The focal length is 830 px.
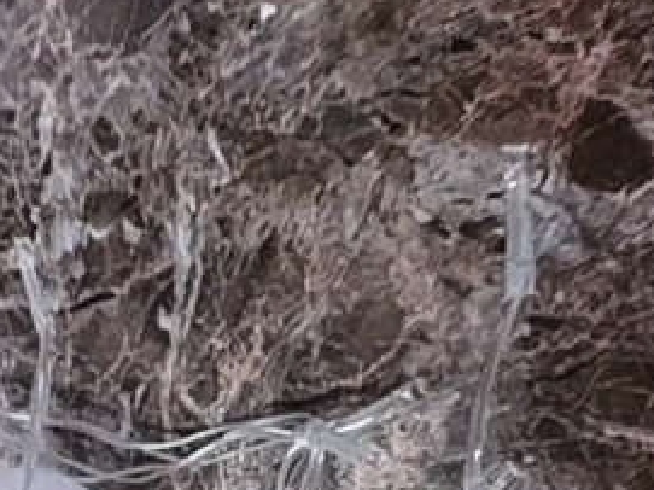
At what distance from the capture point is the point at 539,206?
146mm

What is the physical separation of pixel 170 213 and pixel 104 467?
0.07 m

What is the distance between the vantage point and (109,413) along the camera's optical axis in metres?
0.20

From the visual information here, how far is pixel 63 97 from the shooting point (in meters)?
0.20

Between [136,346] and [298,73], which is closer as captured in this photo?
[298,73]

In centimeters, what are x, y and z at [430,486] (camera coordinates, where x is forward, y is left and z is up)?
(15.8, -2.0, -4.8)

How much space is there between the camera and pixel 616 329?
140 mm

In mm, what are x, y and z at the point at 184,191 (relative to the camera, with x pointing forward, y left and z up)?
(185, 32, 12)

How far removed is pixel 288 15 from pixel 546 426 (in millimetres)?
98

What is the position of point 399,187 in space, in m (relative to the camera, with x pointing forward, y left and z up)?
(0.159, -0.014, 0.011)

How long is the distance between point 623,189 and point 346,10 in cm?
6.7

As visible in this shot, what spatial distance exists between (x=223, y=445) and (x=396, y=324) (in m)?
0.05

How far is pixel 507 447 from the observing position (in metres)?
0.15

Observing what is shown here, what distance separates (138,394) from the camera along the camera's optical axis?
19.3cm

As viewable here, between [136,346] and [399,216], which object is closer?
[399,216]

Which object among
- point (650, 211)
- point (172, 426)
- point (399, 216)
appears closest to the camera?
point (650, 211)

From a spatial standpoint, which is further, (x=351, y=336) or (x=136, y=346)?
(x=136, y=346)

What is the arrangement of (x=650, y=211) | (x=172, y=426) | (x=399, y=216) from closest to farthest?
1. (x=650, y=211)
2. (x=399, y=216)
3. (x=172, y=426)

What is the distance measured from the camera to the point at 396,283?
0.16m

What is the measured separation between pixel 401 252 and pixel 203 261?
0.05 meters

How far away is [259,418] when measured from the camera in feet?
0.58

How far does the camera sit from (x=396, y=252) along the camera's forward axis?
16.0 centimetres
